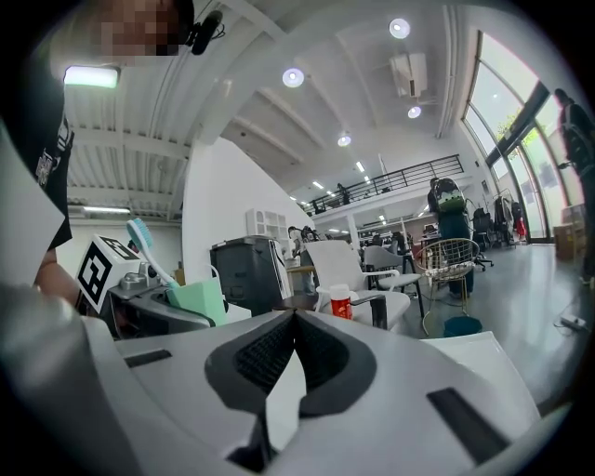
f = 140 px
Estimate the distance between the camera and point (260, 160). Measure in m. Answer: About 5.53 m.
At which pixel can you see any cup, and how far away, in m? Answer: (196, 298), 0.12 m
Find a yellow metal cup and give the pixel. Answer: I can't spot any yellow metal cup.
